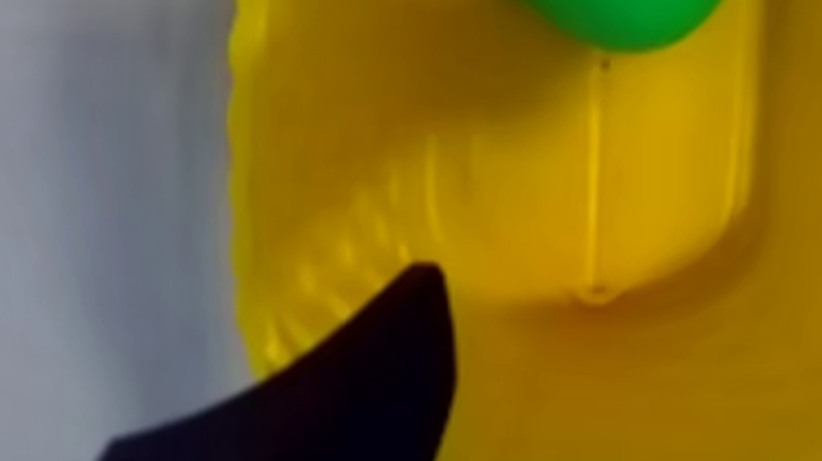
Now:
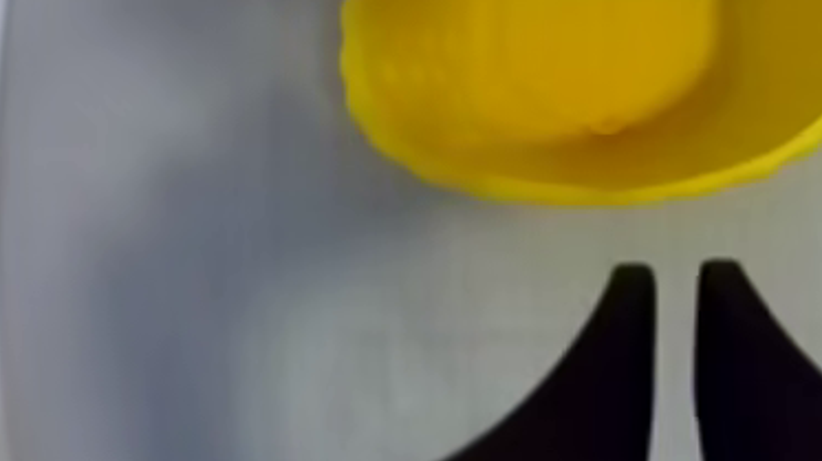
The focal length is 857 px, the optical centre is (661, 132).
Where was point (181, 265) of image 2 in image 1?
[93, 388]
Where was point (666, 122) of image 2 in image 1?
[671, 293]
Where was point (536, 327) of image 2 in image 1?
out of view
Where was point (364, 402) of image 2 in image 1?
out of view
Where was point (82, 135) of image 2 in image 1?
out of view
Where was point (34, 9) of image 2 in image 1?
out of view
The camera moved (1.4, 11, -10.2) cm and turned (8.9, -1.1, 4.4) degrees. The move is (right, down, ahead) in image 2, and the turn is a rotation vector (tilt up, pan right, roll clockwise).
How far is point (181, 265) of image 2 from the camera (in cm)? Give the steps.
Match in image 1: (93, 388)
Lens distortion: too large to triangulate
Depth ≈ 38.9 cm
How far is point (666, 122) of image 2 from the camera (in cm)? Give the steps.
Match in image 1: (671, 293)
Lens distortion: small
Corrected for the turn = (671, 293) rotated by (-8.9, 1.1, -4.4) degrees = (706, 434)
Parallax in y = 434 - 122 = 312 px
Pixels from centre = 434 - 132 = 302 px
Depth = (focal length * move down - pixels from centre * move ahead) / parallax = (857 * 11 - 302 * (-10.2)) / 312 = (9427 - (-3080.4)) / 312 = 12507.4 / 312 = 40.1 cm
